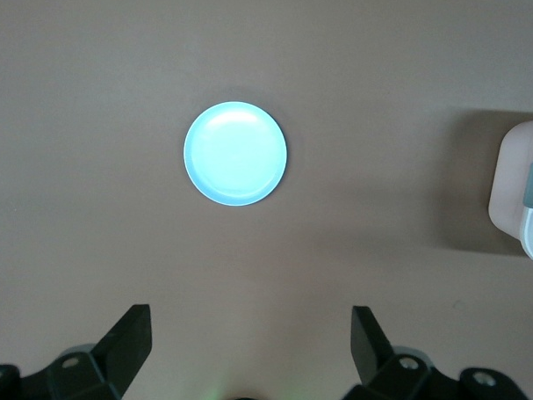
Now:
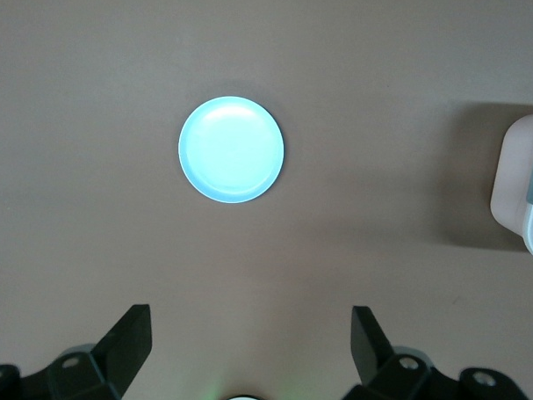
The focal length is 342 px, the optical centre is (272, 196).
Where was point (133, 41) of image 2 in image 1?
[140, 47]
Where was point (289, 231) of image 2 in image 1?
[291, 234]
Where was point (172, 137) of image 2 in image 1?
[177, 141]
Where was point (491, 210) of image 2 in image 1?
[489, 214]
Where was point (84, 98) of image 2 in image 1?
[92, 102]
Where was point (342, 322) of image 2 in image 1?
[343, 324]
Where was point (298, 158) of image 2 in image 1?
[300, 162]
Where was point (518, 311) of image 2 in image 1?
[516, 315]
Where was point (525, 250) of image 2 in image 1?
[523, 254]
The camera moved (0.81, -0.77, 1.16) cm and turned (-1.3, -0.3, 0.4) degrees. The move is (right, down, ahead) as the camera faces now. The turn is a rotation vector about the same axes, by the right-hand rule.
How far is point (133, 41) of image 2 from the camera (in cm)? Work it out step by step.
Same point in image 1: (140, 47)
Lens distortion: small
Without the rotation = (140, 47) rotated by (1.3, 0.3, -0.4) degrees = (140, 39)
Shift in x = 140 - 133 = 7 px, too small to triangulate
Depth by eye ≈ 58.0 cm
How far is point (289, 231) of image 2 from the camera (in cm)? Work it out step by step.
Same point in image 1: (291, 234)
Lens distortion: small
Without the rotation = (291, 234) rotated by (1.3, 0.3, -0.4) degrees = (293, 226)
Shift in y = 226 - 231 = -5 px, too small to triangulate
Depth by eye ≈ 63.4 cm
